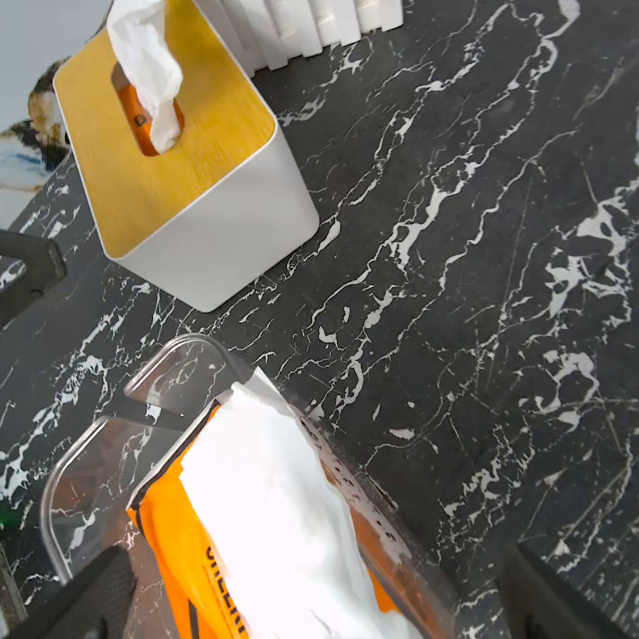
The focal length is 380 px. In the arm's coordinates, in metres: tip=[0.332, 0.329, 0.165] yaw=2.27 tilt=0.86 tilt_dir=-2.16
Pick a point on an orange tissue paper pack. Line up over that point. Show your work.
Orange tissue paper pack: pixel (171, 531)
Where the gripper would land: (355, 545)
Gap right in the picture: about -0.099 m
Gap up in the picture: about -0.001 m
Picture right, in the arm's axes = (cos(yaw), sin(yaw)) = (cos(2.27), sin(2.27)) = (-0.644, 0.765)
Picture up, in the arm's axes = (-sin(yaw), cos(yaw)) = (-0.765, -0.644)
Move = gap right * picture right + gap up * picture up = -0.099 * (-0.644, 0.765) + (-0.001) * (-0.765, -0.644) = (0.065, -0.075) m
New position = tip + move = (0.332, 0.329) + (0.065, -0.075) = (0.397, 0.254) m
Distance to move = sqrt(0.065^2 + (-0.075)^2) = 0.099 m
Lined up to begin with (within 0.02 m)? 0.099 >= 0.02, so no
